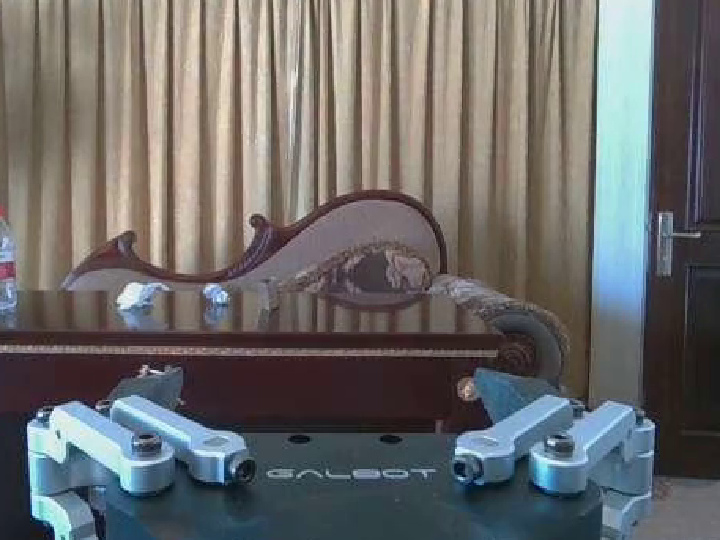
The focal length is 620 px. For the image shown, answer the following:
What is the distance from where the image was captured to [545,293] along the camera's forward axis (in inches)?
132.60

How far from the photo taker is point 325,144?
319.4 cm

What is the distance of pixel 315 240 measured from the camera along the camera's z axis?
2637mm

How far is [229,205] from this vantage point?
3.143 metres

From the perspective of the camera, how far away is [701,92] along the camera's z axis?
2347 mm

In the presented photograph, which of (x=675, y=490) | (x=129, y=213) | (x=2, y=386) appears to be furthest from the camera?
(x=129, y=213)

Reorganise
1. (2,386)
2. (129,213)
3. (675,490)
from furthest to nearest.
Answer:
(129,213), (675,490), (2,386)

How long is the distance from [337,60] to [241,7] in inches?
22.17

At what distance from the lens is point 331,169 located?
3.222 m

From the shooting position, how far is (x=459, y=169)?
3.282m

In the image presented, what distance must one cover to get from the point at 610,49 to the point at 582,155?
26.77 inches

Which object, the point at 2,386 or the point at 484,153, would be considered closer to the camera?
the point at 2,386

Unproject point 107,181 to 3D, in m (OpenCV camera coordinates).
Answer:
(-1.310, -0.459, 3.082)

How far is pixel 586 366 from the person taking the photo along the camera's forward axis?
3.438 m

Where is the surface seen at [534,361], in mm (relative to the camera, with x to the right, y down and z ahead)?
(511, 267, 1886)

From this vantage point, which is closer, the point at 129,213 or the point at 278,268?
the point at 278,268

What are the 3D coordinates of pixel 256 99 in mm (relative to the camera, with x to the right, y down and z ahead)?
(-530, -871, 3075)

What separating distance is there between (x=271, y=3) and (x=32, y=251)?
1.781 m

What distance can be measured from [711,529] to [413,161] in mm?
1989

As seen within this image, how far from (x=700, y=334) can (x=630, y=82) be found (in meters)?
1.028

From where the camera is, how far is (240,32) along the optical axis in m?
3.069

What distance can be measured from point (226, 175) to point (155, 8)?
92.8 cm

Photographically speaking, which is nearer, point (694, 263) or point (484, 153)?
point (694, 263)
